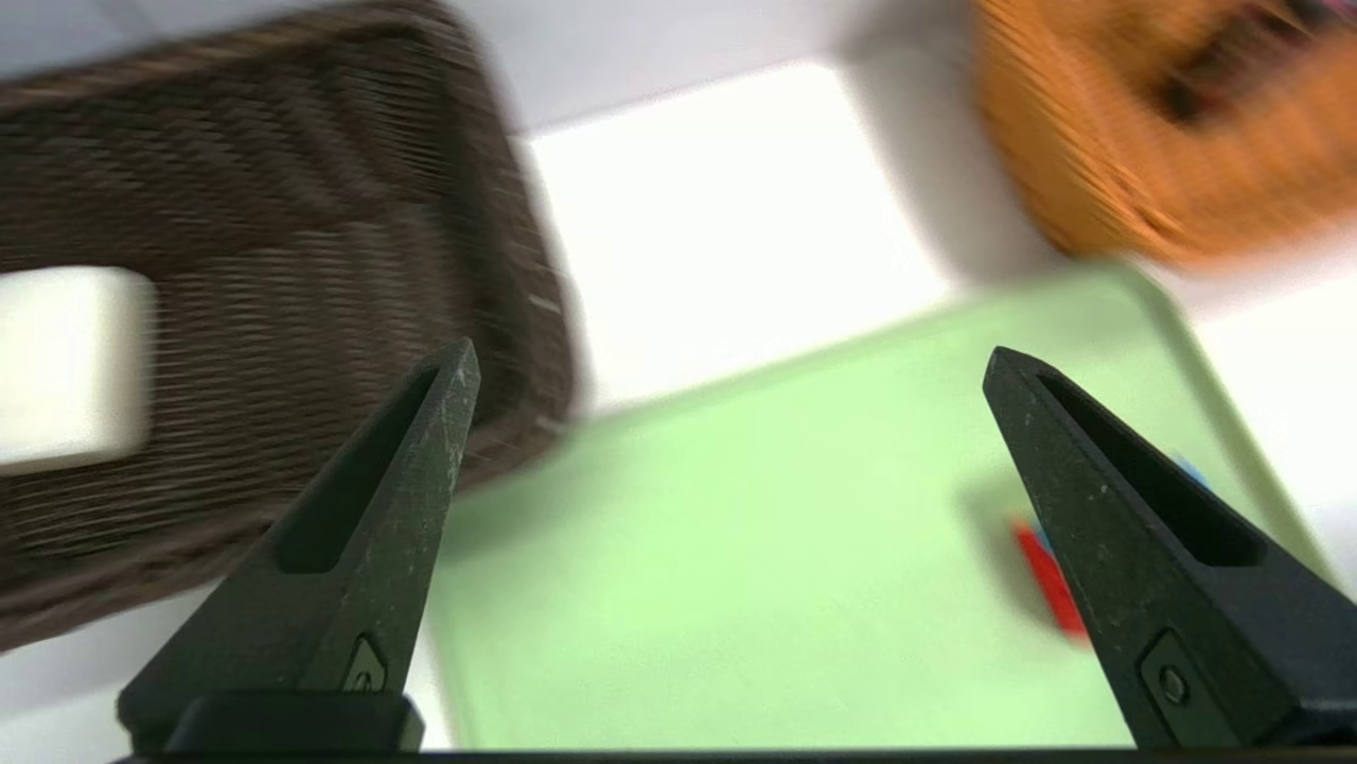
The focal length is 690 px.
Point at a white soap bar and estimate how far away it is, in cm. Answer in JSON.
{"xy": [68, 367], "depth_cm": 29.6}
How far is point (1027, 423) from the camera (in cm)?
10.7
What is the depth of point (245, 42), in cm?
26.3
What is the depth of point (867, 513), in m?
0.319
